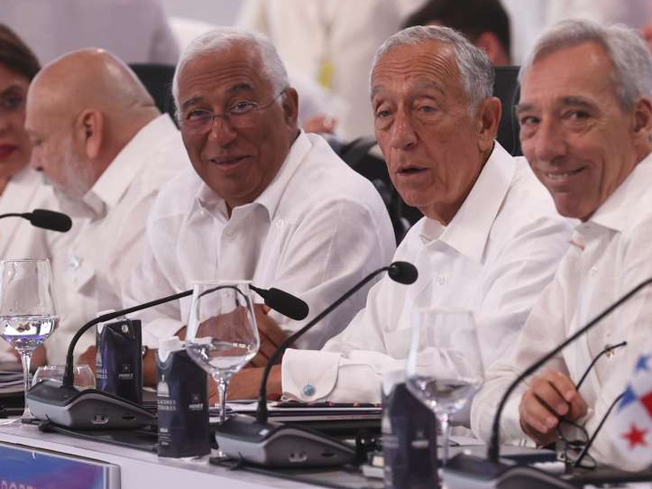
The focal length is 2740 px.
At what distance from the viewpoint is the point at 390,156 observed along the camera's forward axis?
5913 millimetres

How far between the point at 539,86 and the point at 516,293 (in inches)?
22.6

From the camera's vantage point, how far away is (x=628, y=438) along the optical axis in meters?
3.22

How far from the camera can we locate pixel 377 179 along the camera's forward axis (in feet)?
26.9

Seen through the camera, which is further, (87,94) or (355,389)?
(87,94)

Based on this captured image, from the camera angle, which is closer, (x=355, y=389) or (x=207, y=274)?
(x=355, y=389)

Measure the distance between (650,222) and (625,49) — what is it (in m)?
0.51

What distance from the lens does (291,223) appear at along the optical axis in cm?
663

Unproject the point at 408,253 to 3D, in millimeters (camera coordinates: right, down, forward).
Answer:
(183, 19, 6026)

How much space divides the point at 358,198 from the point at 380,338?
24.4 inches

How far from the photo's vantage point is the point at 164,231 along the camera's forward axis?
7.30m

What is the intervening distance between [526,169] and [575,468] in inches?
85.8

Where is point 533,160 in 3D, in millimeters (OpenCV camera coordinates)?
(379, -154, 5005)

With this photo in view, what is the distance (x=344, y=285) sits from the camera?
252 inches

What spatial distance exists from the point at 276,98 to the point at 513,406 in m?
2.22

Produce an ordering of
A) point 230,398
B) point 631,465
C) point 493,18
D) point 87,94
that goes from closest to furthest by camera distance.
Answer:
point 631,465, point 230,398, point 87,94, point 493,18

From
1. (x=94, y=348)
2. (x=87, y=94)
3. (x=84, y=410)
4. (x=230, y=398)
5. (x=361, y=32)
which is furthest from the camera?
(x=361, y=32)

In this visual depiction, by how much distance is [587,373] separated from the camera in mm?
4606

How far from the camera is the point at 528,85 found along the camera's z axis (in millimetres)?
5009

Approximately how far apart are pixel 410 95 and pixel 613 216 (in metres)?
1.19

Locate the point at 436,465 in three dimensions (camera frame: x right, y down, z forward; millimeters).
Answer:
(145, 292, 3614)

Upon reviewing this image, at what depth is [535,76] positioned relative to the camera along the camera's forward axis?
4.99 meters
